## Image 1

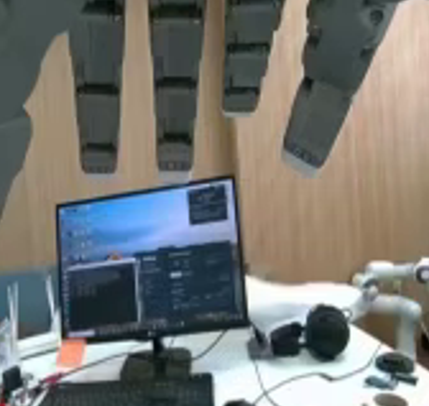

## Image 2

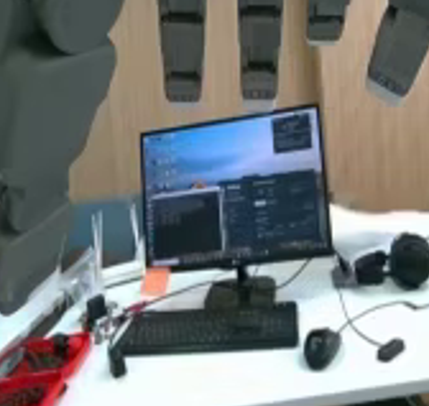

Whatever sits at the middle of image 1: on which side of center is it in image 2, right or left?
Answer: right
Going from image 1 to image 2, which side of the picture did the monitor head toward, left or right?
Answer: right
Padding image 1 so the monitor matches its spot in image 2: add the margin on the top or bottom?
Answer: bottom
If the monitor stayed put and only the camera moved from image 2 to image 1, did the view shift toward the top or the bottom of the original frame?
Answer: the top
